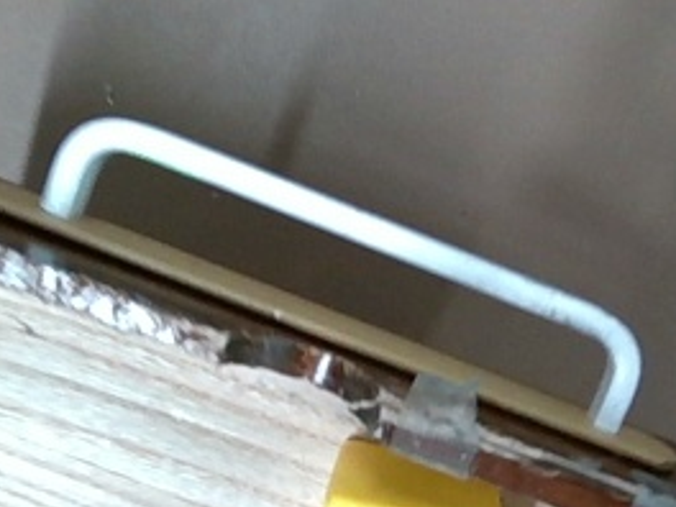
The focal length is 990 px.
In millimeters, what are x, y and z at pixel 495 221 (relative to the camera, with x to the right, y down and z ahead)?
(64, -13, 402)

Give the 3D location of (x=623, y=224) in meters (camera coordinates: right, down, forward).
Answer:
(0.116, -0.012, 0.396)

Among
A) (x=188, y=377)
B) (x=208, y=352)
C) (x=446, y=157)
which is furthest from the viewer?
(x=446, y=157)

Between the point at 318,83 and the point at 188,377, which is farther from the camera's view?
the point at 318,83

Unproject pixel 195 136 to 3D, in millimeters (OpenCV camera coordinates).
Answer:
(-56, -45, 411)

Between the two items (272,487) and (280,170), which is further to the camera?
(280,170)

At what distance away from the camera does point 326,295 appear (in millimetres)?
418

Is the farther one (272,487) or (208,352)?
(272,487)

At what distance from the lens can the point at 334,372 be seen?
0.25m

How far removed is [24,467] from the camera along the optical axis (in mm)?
317

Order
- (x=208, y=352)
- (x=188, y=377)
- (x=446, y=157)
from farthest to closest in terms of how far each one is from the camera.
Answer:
(x=446, y=157) → (x=188, y=377) → (x=208, y=352)

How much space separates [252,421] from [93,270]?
0.278 feet

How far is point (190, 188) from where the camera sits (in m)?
0.41

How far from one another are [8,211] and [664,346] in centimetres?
26.3

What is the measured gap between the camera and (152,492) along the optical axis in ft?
1.03

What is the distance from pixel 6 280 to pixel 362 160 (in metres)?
0.19

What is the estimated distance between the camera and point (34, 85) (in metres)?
0.42

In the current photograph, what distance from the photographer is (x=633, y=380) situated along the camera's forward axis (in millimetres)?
260

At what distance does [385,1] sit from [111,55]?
0.11 meters

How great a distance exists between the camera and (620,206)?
0.40 meters

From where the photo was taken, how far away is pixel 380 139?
0.40m

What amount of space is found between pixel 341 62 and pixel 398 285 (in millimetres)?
91

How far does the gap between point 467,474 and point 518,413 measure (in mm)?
30
